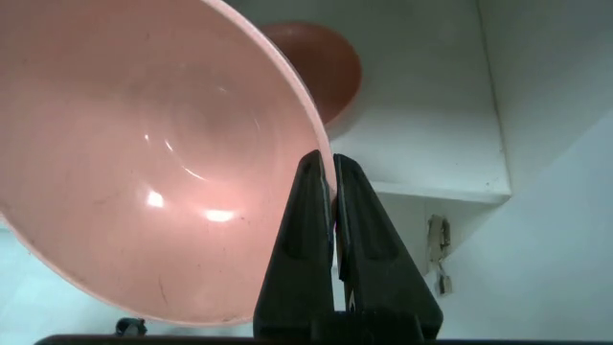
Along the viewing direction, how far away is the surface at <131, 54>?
13.6 centimeters
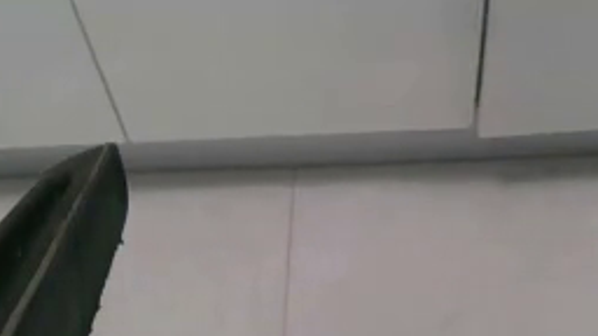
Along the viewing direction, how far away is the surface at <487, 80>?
81.7 centimeters
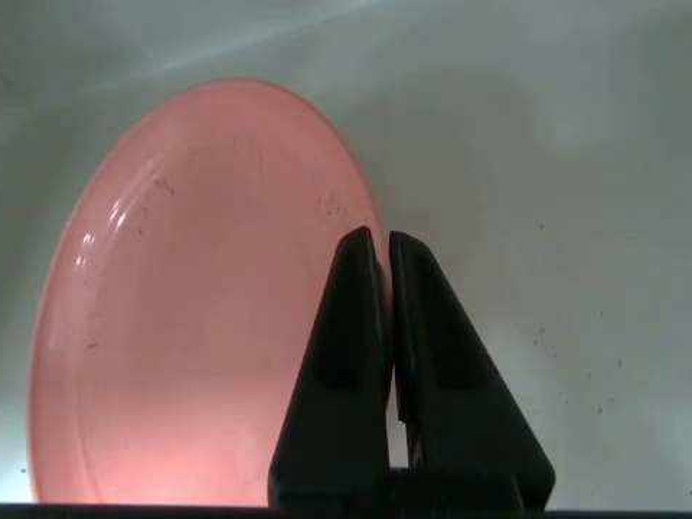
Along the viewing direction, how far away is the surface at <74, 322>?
19.9 centimeters
